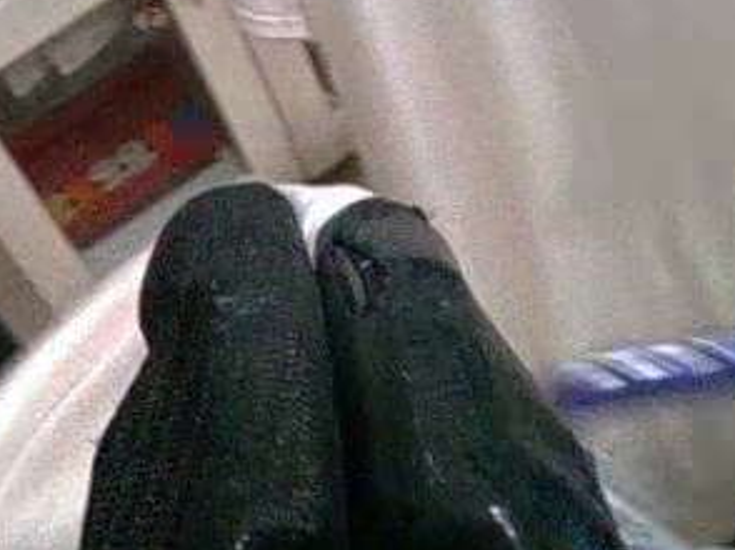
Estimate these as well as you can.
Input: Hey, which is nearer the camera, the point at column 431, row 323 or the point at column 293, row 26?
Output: point at column 431, row 323
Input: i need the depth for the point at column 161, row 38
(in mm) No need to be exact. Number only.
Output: 1124
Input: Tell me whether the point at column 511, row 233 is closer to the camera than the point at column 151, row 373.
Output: No.
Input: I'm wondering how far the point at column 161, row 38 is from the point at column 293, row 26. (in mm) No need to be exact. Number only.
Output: 552
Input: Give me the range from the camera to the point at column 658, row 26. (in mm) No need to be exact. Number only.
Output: 616
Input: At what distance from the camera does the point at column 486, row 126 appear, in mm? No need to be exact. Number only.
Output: 665
